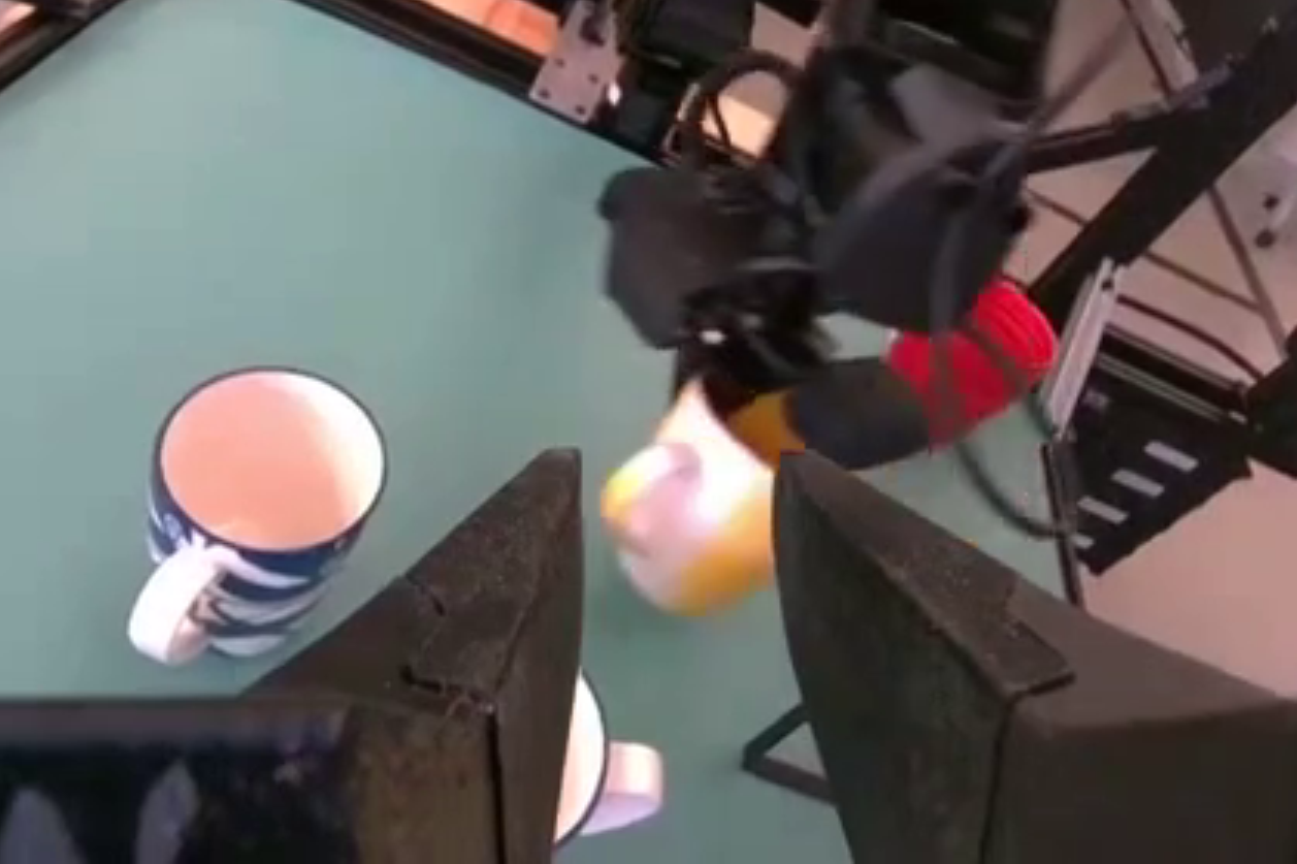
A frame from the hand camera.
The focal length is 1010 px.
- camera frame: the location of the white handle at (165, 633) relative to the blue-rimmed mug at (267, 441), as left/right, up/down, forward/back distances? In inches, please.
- left by 1.0in; down by 2.4in; back by 1.4in
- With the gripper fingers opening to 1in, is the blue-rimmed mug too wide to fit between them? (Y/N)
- Y
